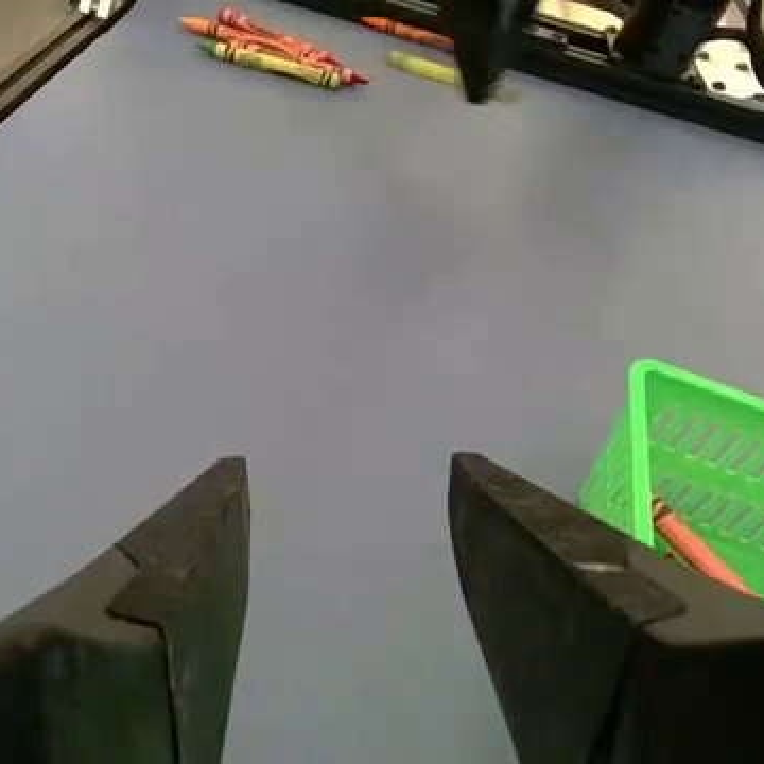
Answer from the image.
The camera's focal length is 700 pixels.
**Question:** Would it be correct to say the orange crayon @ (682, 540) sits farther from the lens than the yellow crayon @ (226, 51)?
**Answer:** no

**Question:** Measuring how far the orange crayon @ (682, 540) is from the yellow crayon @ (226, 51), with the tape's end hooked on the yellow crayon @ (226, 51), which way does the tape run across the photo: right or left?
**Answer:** right

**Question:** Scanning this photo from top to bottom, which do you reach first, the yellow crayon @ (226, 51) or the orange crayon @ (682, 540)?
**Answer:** the yellow crayon

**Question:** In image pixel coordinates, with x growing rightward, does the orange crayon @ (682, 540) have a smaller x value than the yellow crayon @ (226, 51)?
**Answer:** no

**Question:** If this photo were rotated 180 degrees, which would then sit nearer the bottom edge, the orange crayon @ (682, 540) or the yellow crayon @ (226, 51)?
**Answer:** the yellow crayon

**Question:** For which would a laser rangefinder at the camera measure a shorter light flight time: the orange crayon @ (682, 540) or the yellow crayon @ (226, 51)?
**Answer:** the orange crayon

